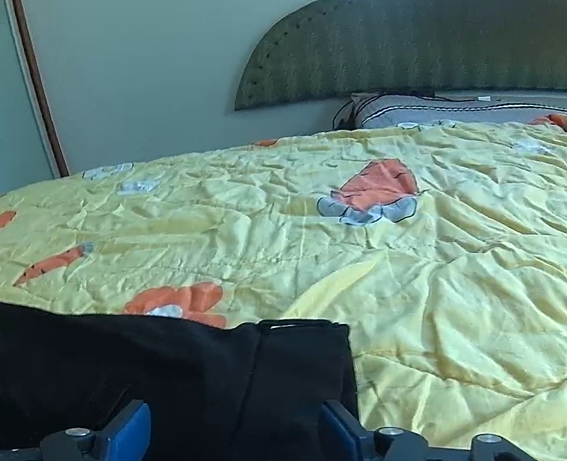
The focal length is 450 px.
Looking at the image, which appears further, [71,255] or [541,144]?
[541,144]

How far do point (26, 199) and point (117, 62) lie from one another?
37.43 inches

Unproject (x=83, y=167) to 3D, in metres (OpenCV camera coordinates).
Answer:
(-0.784, -0.273, 1.664)

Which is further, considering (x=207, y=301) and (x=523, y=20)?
(x=523, y=20)

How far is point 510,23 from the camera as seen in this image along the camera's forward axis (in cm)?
125.7

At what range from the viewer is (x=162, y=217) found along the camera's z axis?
0.49 metres

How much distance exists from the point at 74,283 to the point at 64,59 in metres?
1.46

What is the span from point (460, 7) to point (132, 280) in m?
1.38

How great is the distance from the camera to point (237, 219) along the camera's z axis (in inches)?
17.54

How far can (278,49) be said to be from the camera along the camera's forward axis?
1398 millimetres

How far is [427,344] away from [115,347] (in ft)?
0.55

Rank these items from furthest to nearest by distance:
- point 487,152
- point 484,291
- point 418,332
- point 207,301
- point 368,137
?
point 368,137 → point 487,152 → point 207,301 → point 484,291 → point 418,332

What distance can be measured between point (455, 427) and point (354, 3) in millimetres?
1401

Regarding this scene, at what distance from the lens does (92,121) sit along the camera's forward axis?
159.4cm

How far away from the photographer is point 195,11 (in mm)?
1404

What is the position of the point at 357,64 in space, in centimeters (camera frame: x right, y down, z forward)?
(24.5, -54.4, 138.8)

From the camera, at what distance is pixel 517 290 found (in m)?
0.27

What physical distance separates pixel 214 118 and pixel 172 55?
27.6 cm

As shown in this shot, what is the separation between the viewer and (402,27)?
131.9 cm

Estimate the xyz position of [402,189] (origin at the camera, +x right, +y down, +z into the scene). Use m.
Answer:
(0.129, -0.047, 0.481)

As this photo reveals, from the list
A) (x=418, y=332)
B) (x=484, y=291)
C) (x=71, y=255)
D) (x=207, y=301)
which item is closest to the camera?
(x=418, y=332)

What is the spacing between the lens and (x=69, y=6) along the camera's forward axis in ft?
4.62

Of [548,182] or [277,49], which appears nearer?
[548,182]
